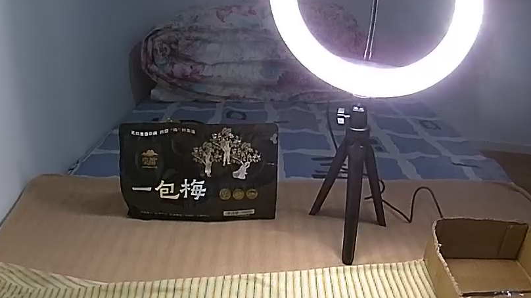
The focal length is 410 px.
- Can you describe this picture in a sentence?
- A black printed package stands beside a lit ring light on a small tripod, with a cardboard box at the right and a bundled floral quilt behind them.
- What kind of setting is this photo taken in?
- On a bed by a wall
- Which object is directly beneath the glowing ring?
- A small black tripod is under the glowing ring.
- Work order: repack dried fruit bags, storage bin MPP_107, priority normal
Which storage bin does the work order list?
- MPP_107
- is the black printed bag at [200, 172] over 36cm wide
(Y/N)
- N.
